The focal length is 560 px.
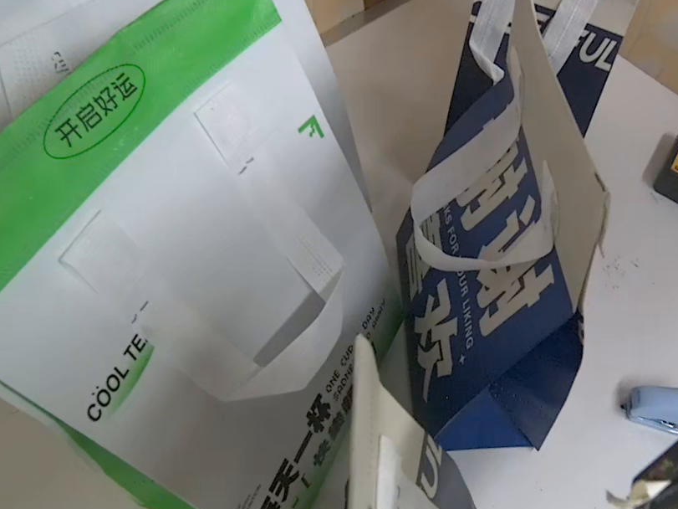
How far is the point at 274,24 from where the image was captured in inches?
11.68

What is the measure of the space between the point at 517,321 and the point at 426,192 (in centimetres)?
13.0

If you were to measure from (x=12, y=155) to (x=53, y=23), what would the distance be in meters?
0.16

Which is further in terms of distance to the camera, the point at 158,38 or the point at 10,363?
the point at 158,38

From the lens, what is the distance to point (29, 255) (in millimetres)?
232

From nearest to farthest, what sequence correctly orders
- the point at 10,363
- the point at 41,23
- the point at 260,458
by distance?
1. the point at 10,363
2. the point at 260,458
3. the point at 41,23

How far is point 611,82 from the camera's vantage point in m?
0.65

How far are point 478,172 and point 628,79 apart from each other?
41.1 centimetres

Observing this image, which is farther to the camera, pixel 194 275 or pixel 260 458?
pixel 260 458

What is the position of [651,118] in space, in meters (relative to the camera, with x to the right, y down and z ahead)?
(0.375, -0.153, 0.619)

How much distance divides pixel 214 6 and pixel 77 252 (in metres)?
0.12

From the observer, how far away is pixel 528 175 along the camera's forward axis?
32.8 centimetres

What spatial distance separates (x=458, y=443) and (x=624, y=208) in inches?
12.06

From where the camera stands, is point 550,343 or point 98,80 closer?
point 98,80

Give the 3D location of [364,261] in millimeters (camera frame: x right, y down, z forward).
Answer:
(21, 6, 381)

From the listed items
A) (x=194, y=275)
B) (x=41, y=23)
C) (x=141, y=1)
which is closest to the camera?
(x=194, y=275)

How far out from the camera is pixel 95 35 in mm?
375

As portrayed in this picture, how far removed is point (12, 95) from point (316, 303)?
0.19m

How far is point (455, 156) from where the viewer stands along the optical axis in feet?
1.28

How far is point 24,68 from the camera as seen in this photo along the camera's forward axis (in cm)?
35.4

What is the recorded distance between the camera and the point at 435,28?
70.0cm

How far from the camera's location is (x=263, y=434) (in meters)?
0.33

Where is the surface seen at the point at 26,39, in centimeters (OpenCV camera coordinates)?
(-15.7, -10.3, 35.2)
